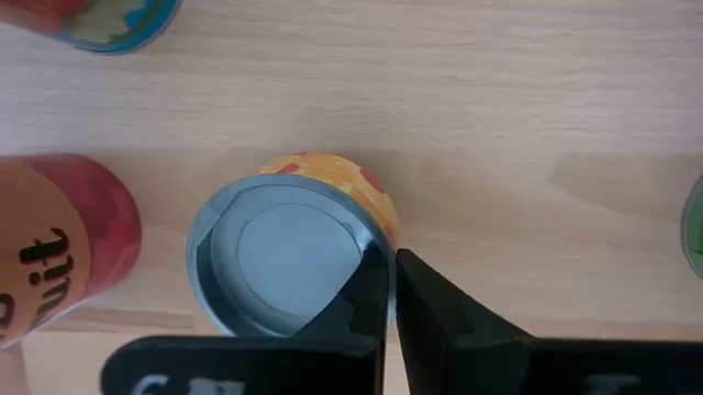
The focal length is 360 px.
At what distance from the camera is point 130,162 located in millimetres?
145

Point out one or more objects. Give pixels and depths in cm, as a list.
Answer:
- red-labelled can (60, 252): 11.1 cm
- blue-topped can (288, 258): 11.4 cm

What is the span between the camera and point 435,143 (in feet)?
0.459

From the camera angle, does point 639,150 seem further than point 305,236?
Yes

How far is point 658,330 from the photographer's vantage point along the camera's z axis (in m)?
0.151

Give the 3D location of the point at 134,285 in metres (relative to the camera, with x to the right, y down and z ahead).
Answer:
(-0.096, 0.037, 0.153)

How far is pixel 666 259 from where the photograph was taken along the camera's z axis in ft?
0.474

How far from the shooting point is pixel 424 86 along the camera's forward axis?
0.446ft

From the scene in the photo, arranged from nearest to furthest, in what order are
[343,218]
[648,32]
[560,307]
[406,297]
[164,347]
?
[164,347]
[406,297]
[343,218]
[648,32]
[560,307]

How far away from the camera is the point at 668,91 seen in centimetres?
13.3

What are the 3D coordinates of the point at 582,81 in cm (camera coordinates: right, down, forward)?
(8.6, -4.5, 13.3)

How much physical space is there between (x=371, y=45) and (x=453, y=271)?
96mm

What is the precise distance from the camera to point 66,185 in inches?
4.83

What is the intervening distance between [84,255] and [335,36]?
11.7 centimetres

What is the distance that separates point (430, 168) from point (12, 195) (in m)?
0.137

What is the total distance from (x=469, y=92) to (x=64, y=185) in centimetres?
15.0

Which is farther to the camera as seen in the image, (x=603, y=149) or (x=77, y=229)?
(x=603, y=149)

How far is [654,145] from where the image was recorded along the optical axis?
137 mm
